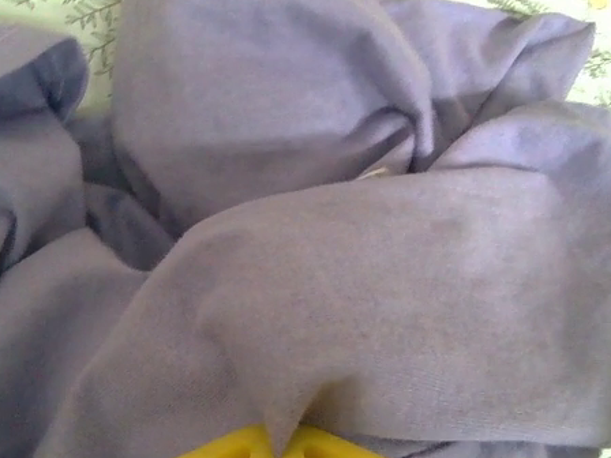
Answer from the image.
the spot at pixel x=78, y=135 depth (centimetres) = 17.8
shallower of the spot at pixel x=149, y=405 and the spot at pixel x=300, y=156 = spot at pixel x=149, y=405
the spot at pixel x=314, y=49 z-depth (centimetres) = 16.9
